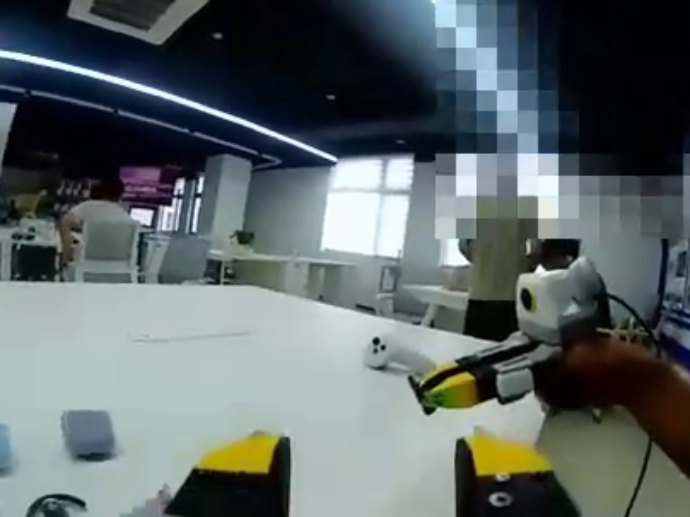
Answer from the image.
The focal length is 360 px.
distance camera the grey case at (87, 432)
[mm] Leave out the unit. 213
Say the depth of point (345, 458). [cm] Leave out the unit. 30.0
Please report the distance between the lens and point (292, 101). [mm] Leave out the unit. 3877
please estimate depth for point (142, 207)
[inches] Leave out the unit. 116.0
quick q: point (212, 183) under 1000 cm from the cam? Yep
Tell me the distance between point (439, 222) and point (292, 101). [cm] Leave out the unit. 247.5
